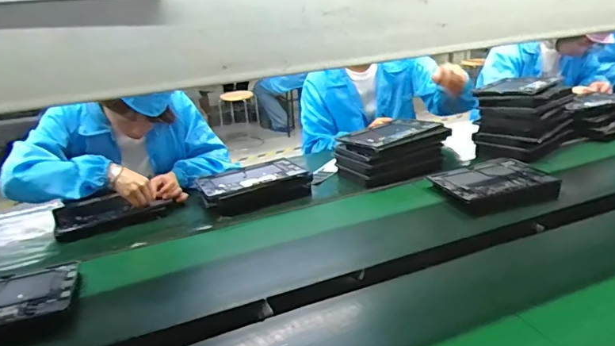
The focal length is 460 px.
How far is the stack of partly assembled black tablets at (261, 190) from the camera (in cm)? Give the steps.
Edge pixels: (202, 201), (312, 172)
Physical size ≈ 28.2 cm
Apparent size = √((312 - 202)² + (201 - 172)²) = 114 px
Distance = focal length × physical size / apparent size = 460 × 28.2 / 114 = 113.8 cm
